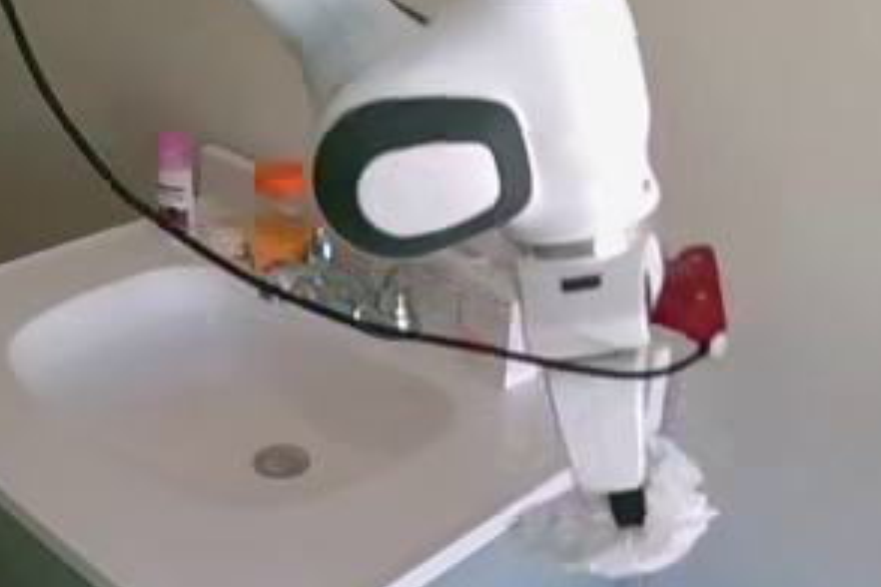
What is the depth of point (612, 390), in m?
0.602
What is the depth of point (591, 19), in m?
0.558
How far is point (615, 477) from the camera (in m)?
0.625
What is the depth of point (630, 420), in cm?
60.6
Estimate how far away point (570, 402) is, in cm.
60.9
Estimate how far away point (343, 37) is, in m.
0.664
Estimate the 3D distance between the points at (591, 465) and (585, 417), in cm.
2.8
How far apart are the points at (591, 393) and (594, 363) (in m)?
0.015
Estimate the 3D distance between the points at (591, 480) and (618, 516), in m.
0.131
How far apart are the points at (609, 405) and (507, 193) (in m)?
0.119
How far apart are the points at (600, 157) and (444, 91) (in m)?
0.085
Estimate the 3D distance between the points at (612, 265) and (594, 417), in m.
0.080
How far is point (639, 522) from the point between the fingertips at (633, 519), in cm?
1.0
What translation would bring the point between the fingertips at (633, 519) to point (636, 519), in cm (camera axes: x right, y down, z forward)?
0.0, 0.0, -1.1
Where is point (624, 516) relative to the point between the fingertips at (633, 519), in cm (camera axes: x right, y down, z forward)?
-0.8, -0.2, -1.1
